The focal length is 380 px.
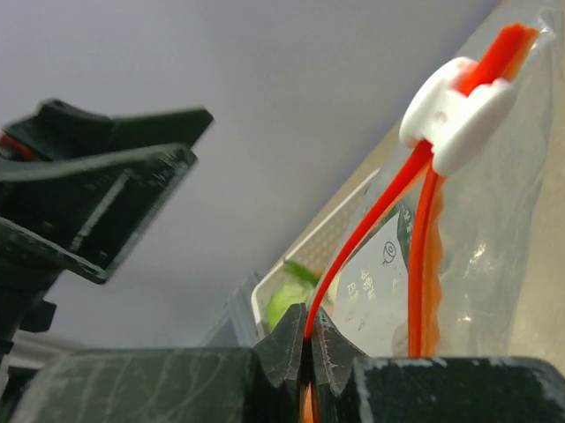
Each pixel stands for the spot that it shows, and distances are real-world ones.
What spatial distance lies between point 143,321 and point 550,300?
0.69m

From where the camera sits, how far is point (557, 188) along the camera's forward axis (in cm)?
43.0

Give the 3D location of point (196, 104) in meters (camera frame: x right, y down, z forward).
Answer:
(-0.133, -0.167, 0.612)

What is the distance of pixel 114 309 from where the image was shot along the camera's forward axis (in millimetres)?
743

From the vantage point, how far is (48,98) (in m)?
0.55

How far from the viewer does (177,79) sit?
589 millimetres

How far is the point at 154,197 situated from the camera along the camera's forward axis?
0.21 m

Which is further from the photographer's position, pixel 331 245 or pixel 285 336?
pixel 331 245

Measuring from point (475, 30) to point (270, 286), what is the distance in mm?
591

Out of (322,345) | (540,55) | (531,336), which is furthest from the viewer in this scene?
(540,55)

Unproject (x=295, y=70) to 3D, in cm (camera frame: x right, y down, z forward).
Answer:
(2.2, -23.2, 63.1)

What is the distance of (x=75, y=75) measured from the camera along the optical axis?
21.58 inches

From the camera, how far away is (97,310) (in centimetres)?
73.3

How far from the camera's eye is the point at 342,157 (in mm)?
732

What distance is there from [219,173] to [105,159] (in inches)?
18.69

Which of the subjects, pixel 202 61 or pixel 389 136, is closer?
pixel 202 61

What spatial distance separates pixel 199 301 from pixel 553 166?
0.66m
